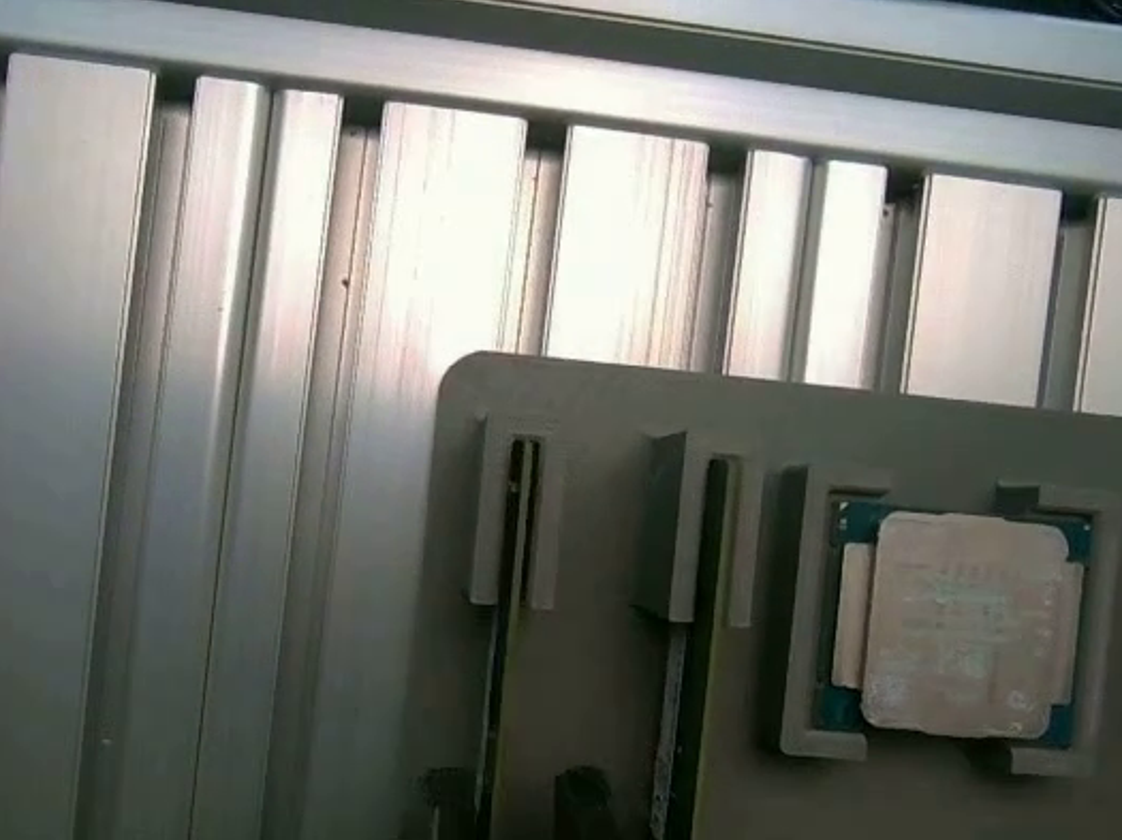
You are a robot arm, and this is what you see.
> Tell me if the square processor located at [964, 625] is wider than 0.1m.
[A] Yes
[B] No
[B]
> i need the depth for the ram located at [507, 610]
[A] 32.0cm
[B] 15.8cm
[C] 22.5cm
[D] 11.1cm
[B]
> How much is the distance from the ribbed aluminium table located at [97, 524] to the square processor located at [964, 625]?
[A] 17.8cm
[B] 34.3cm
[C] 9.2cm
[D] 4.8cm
[A]
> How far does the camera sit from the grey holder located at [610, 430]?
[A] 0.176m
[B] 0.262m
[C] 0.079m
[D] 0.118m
[A]
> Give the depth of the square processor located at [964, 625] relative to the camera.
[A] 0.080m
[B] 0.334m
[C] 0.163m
[C]
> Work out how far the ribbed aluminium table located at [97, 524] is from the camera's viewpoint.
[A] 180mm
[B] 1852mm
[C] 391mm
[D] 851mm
[A]
